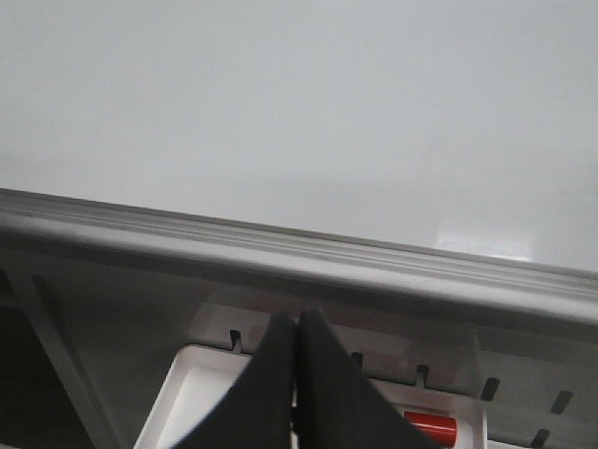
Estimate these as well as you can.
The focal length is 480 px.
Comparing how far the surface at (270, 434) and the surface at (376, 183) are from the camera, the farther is the surface at (376, 183).
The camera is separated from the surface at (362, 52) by 8 in.
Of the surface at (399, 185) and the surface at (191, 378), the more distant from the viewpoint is the surface at (191, 378).
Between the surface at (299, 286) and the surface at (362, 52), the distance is 4 in.
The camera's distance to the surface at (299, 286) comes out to 8 in.
